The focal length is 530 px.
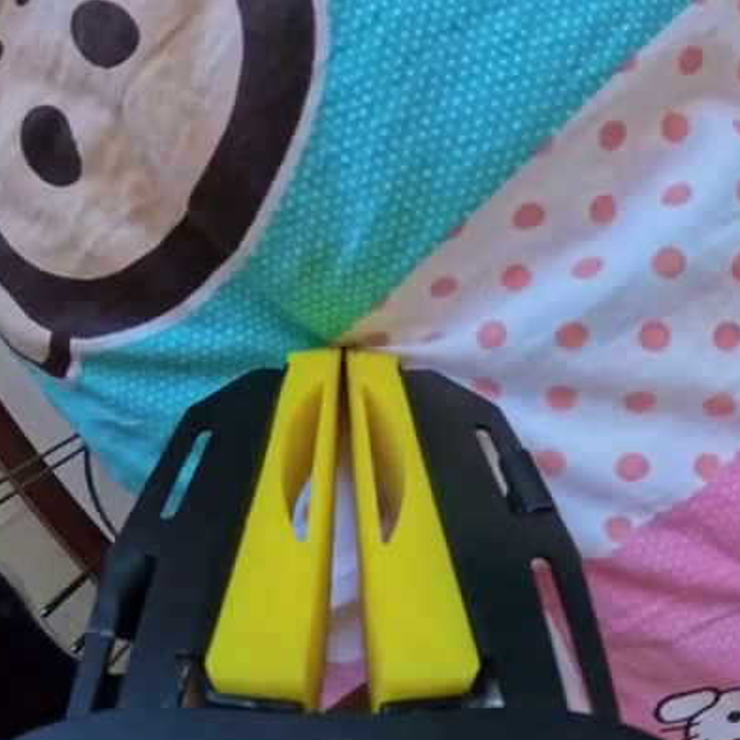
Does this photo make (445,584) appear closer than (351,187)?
Yes

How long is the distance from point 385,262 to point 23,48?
130 mm

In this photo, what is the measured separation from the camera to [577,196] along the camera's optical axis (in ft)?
0.413

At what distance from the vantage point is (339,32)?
116 mm

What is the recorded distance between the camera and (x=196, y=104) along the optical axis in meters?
0.123

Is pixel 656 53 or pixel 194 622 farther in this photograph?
pixel 656 53

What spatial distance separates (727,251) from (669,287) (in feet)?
0.068

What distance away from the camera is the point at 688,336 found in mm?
128

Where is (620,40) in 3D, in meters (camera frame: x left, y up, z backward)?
(-0.066, 0.085, -0.114)

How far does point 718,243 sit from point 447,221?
75 mm

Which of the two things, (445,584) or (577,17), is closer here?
(445,584)

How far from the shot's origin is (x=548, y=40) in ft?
0.375

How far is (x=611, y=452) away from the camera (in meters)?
0.136

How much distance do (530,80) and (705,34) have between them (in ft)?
0.186

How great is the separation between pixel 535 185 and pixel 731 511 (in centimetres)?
10.8

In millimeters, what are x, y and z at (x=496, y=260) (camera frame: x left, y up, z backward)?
(-33, 28, -132)

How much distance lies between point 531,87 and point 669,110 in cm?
3.9

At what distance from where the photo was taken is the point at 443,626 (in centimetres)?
6.5

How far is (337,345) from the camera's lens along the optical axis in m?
0.142

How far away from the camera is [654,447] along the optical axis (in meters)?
0.134

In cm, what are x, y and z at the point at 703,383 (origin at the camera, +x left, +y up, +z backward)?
(-9.1, -0.4, -12.9)
